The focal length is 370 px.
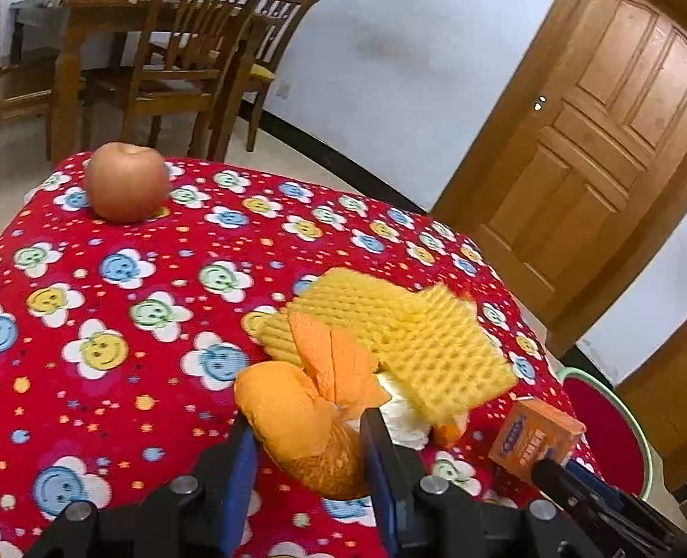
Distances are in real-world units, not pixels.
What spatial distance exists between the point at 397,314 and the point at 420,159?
169.4 centimetres

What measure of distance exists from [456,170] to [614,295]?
0.955m

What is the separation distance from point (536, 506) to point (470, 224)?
6.513ft

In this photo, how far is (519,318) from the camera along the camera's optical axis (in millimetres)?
413

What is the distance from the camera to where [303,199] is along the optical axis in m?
0.398

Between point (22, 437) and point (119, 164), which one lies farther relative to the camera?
point (119, 164)

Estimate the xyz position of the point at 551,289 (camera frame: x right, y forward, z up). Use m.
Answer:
(1.123, 1.739, -0.028)

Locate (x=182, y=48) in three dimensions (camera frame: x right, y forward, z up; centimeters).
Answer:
(-47.8, 90.1, 74.4)

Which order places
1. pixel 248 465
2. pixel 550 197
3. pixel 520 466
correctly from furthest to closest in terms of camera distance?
pixel 550 197 > pixel 520 466 > pixel 248 465

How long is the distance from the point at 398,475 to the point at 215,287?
0.204m

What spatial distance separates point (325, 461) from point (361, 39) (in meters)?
2.016

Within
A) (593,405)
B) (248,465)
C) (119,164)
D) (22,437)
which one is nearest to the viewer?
(248,465)

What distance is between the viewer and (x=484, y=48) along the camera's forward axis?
133.7 centimetres

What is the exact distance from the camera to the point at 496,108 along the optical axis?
142.6 centimetres

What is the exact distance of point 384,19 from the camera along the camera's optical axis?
151.2 cm

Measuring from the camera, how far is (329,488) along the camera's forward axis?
0.096 meters

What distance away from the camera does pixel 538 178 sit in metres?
1.623

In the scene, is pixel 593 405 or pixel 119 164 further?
pixel 593 405

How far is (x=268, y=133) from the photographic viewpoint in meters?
2.110

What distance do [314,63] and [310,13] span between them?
329 mm

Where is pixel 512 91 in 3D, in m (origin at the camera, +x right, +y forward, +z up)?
(0.760, 1.353, 0.852)

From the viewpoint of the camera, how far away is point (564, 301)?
1710 mm

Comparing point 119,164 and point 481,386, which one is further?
point 119,164
